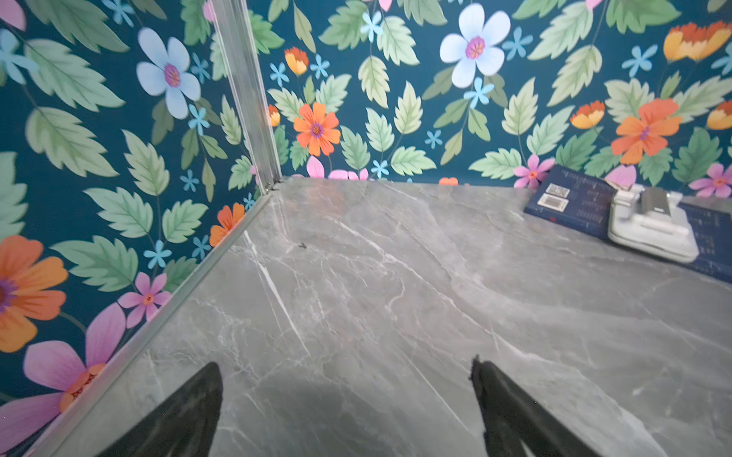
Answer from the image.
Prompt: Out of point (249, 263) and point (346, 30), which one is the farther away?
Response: Point (346, 30) is further.

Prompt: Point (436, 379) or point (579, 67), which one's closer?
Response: Looks like point (436, 379).

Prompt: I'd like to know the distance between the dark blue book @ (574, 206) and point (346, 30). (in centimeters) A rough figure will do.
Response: approx 39 cm

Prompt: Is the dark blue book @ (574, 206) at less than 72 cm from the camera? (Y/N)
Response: Y

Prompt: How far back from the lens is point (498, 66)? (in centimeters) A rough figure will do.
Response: Point (498, 66) sits about 36 cm away.

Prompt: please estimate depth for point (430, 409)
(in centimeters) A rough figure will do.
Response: Close to 18 cm.

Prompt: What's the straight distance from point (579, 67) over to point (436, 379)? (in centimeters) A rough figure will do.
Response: I'd say 42 cm.

